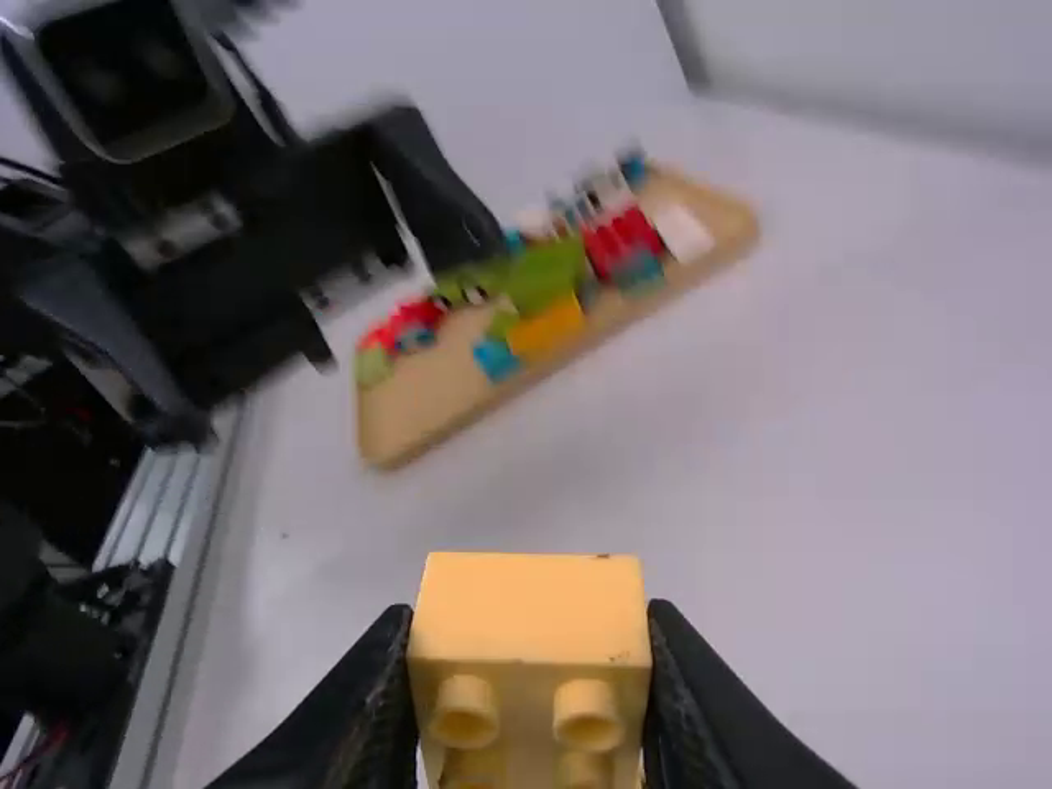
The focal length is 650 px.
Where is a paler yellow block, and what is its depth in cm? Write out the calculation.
Pixel: (535, 336)
Edges: (512, 347), (581, 310)
Size in pixels = sqrt((581 - 512)^2 + (347 - 310)^2) = 78 px
Real size: about 6.2 cm
Distance = focal length * real size / size in pixels = 650 * 6.2 / 78 = 51.7 cm
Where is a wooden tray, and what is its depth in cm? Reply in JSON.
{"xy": [436, 393], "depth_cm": 57.7}
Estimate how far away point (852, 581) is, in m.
0.279
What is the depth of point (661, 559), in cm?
33.6
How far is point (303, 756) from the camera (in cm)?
5.6
